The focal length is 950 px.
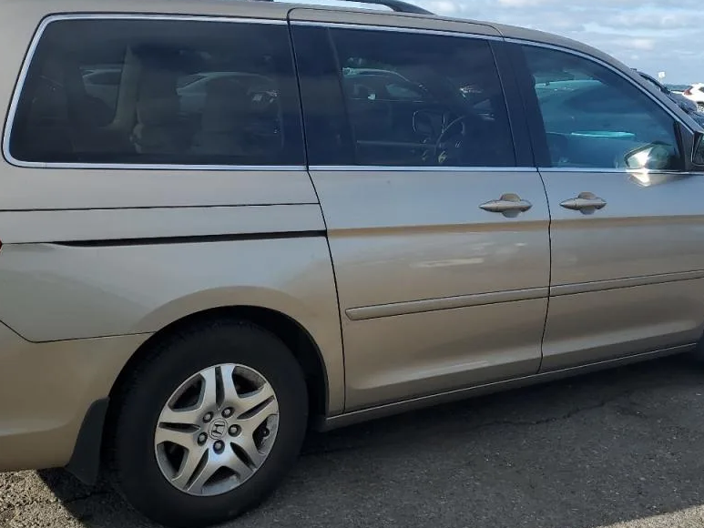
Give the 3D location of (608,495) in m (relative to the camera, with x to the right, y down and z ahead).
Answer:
(0.98, 0.89, 3.70)

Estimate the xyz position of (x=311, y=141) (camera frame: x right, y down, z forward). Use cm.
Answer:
(-15, -45, 348)

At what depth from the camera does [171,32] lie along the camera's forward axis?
3291mm

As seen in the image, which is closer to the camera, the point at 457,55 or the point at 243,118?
the point at 243,118

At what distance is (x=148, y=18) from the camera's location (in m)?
3.25

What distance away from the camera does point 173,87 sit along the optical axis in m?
3.25

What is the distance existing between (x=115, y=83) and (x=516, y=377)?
211cm

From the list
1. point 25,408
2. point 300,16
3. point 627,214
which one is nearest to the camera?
point 25,408

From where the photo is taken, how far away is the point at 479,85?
4073mm

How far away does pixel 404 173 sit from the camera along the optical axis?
367 cm

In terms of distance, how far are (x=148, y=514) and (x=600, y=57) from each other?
9.68ft

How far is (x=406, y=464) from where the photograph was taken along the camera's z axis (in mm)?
3918

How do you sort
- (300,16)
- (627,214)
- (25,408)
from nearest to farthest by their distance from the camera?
(25,408), (300,16), (627,214)

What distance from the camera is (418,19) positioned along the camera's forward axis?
157 inches

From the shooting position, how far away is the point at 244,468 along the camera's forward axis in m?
3.36

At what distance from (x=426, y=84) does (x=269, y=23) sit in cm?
75

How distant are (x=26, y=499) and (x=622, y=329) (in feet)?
8.84

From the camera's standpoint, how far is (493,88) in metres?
4.10

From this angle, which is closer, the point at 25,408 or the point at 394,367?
the point at 25,408

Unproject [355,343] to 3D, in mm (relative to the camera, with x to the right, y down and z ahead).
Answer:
(13, 294, 3524)

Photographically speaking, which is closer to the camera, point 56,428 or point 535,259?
point 56,428

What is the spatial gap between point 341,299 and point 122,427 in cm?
89

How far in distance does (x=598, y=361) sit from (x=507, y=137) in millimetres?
1158
